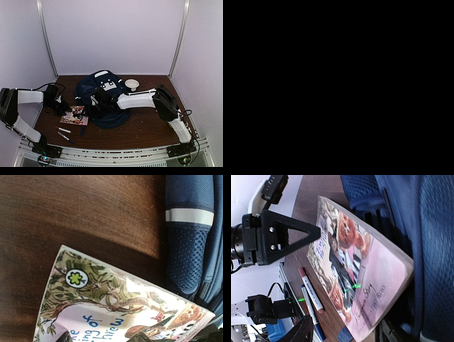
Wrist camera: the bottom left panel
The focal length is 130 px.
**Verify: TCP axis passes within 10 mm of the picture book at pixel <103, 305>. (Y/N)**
N

